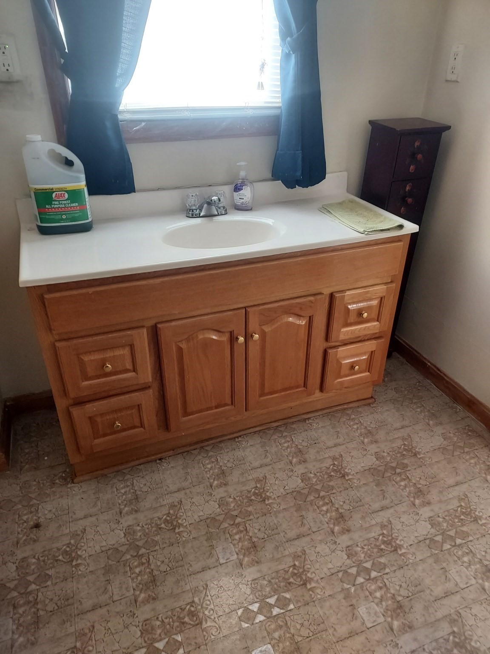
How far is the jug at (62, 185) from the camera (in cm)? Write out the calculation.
Edges: (37, 135), (57, 235)
True size ≈ 31.1 cm
Apparent size = √((57 - 37)² + (235 - 135)²) = 102 px
Focal length ≈ 450 px
Depth = focal length × true size / apparent size = 450 × 31.1 / 102 = 137.2 cm
